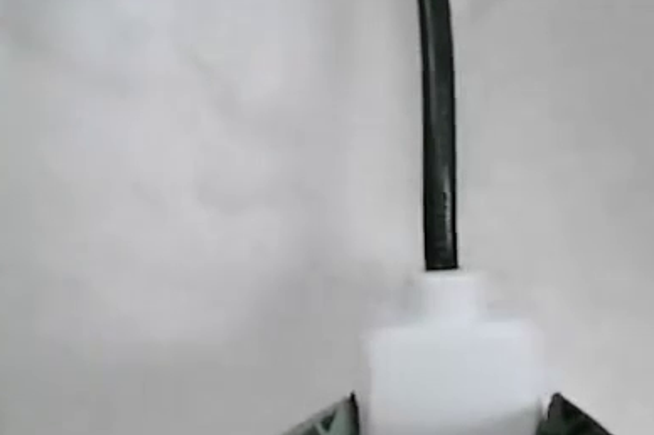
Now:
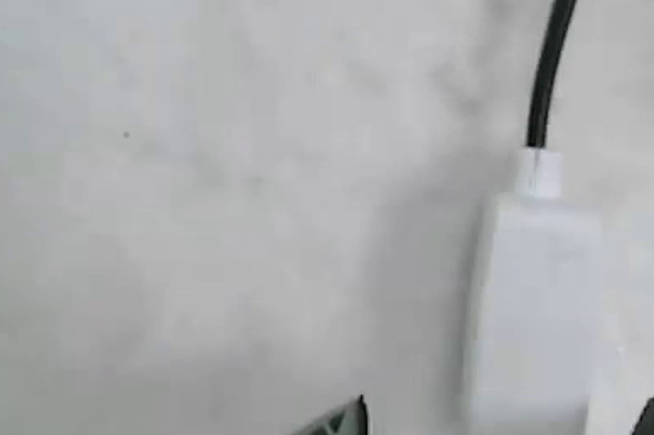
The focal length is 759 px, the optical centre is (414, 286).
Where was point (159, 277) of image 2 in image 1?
[4, 380]
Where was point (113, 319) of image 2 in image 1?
out of view
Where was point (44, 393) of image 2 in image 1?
out of view
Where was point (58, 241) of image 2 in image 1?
out of view
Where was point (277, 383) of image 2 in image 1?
out of view
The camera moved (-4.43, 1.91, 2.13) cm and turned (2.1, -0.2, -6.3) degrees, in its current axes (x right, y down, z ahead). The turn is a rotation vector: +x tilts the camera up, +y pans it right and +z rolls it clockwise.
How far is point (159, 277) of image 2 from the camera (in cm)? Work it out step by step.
Same point in image 1: (4, 380)
Lens distortion: small
Corrected for the turn = (4, 380) rotated by (-2.1, 0.2, 6.3) degrees = (-4, 362)
Shift in x = -4 - 159 = -163 px
Pixels from centre = -4 - 414 = -418 px
Depth = (focal length * move right - pixels from centre * move ahead) / shift = (759 * (-4.43) - (-418) * 2.13) / (-163) = (-3362.37 - (-890.34)) / (-163) = -2472.03 / (-163) = 15.2 cm
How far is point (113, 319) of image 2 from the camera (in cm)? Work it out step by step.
Same point in image 1: out of view, so can't triangulate
Depth ≈ 15.7 cm
